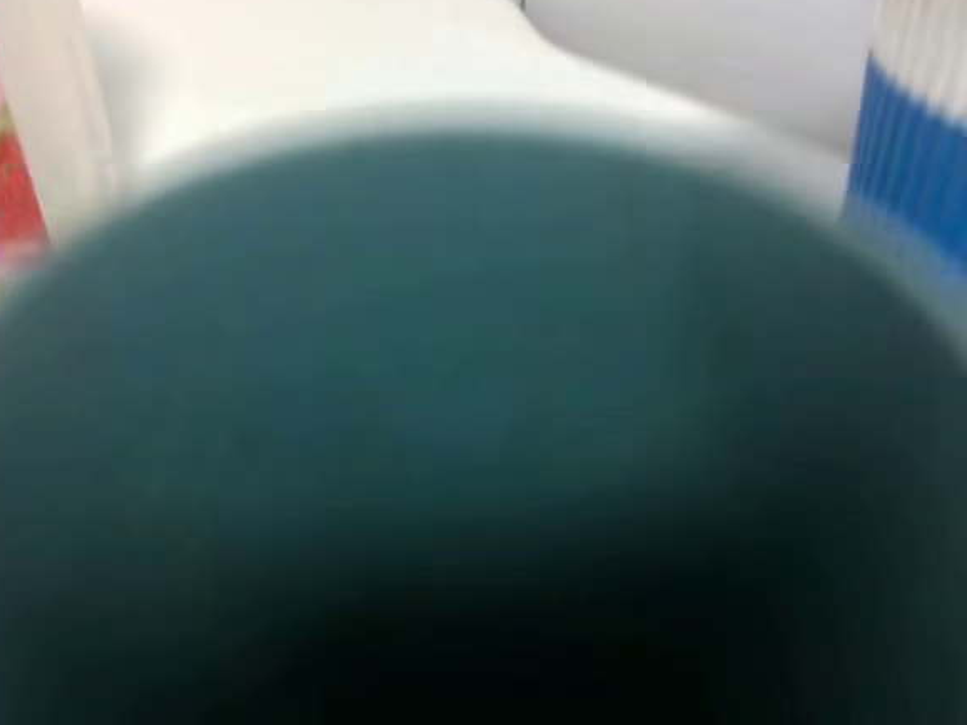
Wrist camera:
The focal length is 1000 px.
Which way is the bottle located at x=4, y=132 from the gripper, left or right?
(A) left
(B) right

(A)

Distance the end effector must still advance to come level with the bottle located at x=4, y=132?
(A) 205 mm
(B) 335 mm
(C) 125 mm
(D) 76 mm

(C)

